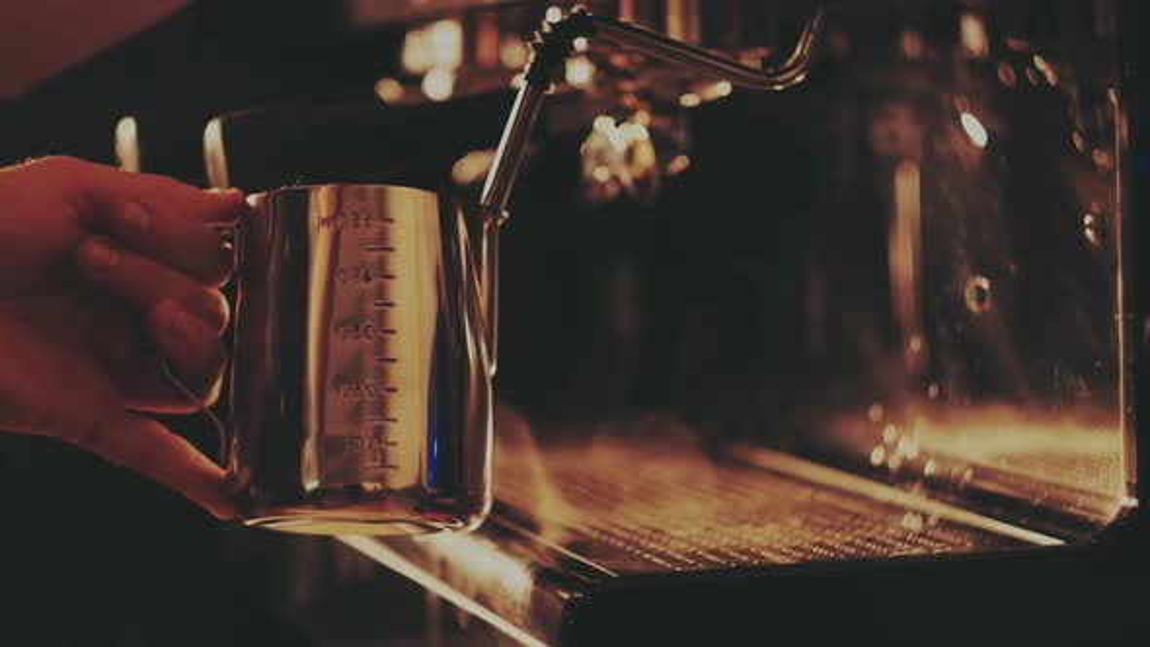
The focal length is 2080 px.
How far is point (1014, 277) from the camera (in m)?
0.824
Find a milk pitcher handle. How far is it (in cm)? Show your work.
Position in the image: (180, 384)
Edges: (217, 462), (223, 223)
Apparent size = sqrt((223 - 217)**2 + (462 - 223)**2) = 239 px
Physical size ~ 7.9 cm
Depth = focal length * physical size / apparent size = 2080 * 7.9 / 239 = 68.8 cm
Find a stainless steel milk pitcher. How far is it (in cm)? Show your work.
Position in the image: (361, 361)
Edges: (361, 186), (361, 529)
Apparent size = 529 - 186 = 343 px
Physical size ~ 10.7 cm
Depth = focal length * physical size / apparent size = 2080 * 10.7 / 343 = 64.9 cm
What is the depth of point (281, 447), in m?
0.644
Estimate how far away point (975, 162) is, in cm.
85.9
